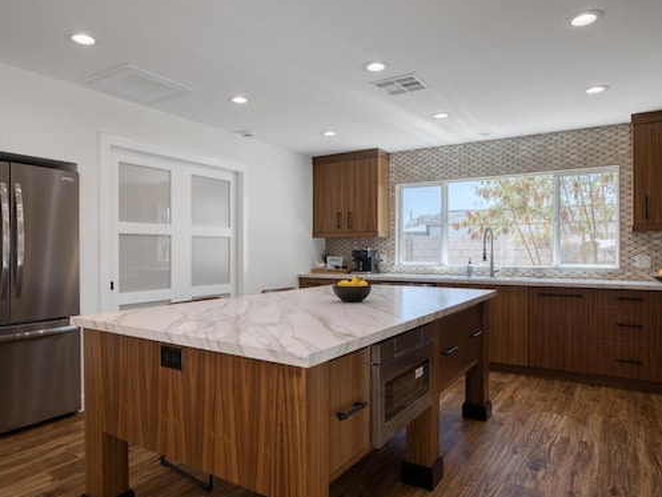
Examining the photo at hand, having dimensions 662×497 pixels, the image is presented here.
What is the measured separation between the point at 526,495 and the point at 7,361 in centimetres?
320

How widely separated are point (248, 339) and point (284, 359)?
0.73ft

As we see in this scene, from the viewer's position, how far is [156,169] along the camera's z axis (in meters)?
4.18

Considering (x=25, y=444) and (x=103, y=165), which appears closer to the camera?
(x=25, y=444)

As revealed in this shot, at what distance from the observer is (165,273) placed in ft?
14.1

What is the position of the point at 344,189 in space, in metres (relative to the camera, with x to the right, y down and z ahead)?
(0.17, -0.75, 5.87)

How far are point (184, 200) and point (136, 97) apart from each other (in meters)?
1.06

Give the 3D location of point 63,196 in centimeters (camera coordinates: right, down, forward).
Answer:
(-192, -37, 328)

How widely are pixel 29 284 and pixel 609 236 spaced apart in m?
5.12

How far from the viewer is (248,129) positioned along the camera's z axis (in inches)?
187

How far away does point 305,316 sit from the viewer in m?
2.09

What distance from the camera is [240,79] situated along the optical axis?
11.0 feet

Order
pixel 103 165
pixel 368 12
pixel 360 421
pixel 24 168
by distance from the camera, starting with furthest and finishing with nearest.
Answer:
1. pixel 103 165
2. pixel 24 168
3. pixel 368 12
4. pixel 360 421

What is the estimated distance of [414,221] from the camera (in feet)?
19.1

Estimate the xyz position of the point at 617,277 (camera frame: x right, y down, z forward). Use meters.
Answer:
(2.85, 0.29, 4.54)

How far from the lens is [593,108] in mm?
4022

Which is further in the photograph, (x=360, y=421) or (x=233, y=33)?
(x=233, y=33)

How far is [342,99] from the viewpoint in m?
3.80

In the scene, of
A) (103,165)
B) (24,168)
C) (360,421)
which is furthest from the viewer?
(103,165)

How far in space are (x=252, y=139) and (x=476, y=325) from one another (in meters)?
3.27

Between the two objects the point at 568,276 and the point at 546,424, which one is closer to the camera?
the point at 546,424

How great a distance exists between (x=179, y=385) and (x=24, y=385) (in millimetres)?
2032

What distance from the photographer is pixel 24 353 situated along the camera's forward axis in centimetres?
306
